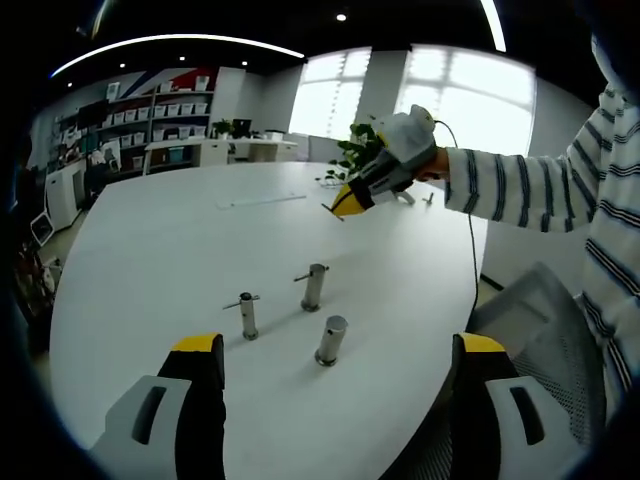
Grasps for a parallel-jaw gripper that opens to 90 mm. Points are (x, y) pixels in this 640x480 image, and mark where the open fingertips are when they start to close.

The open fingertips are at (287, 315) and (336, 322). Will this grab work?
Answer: No

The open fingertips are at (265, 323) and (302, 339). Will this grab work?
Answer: No

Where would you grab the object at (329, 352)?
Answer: [[311, 334], [350, 347]]

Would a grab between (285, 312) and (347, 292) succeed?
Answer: No

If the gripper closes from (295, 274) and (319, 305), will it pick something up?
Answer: Yes

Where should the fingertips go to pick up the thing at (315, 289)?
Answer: [[276, 295], [337, 280]]

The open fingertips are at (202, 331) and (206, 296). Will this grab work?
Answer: No

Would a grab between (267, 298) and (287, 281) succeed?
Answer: No

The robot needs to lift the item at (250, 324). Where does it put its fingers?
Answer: [[231, 306], [263, 328]]

